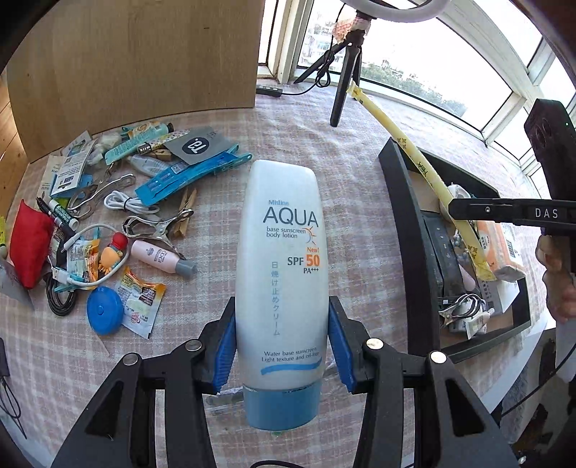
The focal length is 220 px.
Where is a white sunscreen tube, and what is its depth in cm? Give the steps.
Position in the image: (283, 273)
Edge pixels: (235, 295), (328, 295)
Size in the image = 328 − 235 = 93 px
Physical size ≈ 4.4 cm
Distance = focal length × physical size ÷ size in the image = 220 × 4.4 ÷ 93 = 10.4 cm
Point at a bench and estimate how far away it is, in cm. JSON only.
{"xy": [353, 143], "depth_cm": 32.9}
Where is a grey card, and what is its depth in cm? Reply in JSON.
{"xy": [196, 143], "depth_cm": 26.1}
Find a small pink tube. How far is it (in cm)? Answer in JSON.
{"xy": [162, 257], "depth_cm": 18.7}
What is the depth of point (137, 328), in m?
0.170
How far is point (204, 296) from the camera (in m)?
0.199
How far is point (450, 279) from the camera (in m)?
0.219
